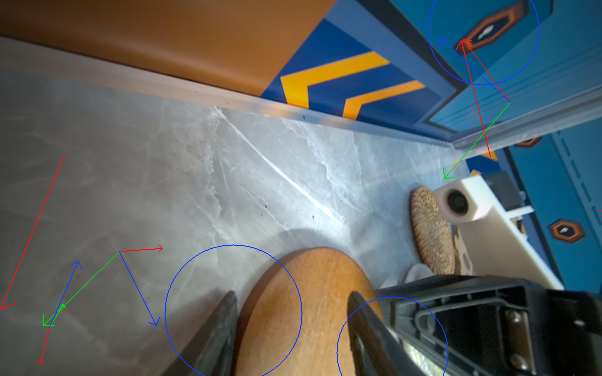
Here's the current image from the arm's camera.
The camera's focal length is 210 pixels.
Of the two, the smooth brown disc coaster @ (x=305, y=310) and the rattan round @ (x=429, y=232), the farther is the rattan round.
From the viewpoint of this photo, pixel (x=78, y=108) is 8.3 cm away.
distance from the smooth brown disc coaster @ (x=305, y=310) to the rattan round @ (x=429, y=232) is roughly 20.6 cm
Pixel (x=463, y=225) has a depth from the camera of 18.0 cm.
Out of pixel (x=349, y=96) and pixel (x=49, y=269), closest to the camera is pixel (x=49, y=269).
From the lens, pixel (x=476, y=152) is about 52.6 cm away.
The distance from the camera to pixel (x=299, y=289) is 11.1 cm.
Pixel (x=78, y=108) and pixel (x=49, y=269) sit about 5.6 cm from each other.
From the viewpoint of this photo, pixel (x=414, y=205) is 24.0 cm away.
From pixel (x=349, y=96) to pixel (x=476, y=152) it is 51.2 cm.
